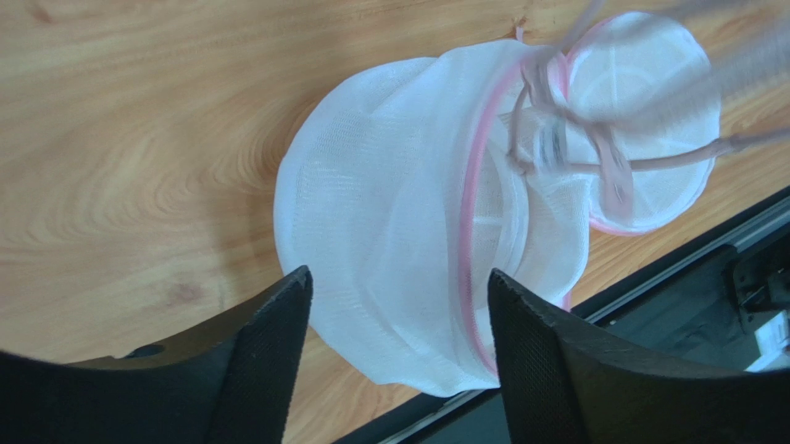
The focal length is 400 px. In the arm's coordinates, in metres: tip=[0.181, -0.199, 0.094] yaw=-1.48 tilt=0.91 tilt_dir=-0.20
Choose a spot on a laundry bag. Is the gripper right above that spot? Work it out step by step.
Laundry bag: at (408, 240)
Going straight down, the gripper lands at: (358, 260)
Offset right in the picture ≈ 0.024 m
Offset up in the picture ≈ 0.011 m
Picture right, in the arm's axes = (cos(yaw), sin(yaw)) = (cos(-1.48), sin(-1.48)) = (0.091, -0.996)
Picture up, in the arm's axes = (-sin(yaw), cos(yaw)) = (0.996, 0.091)
Move = offset right × picture right + offset up × picture up = 0.024 × (0.091, -0.996) + 0.011 × (0.996, 0.091) = (0.013, -0.023) m
Target = tip + move = (0.181, -0.199) + (0.013, -0.023) = (0.194, -0.222) m
Distance to move = √(0.013² + (-0.023)²) = 0.026 m
Lined up (within 0.02 m)? 0.026 ≥ 0.02, so no
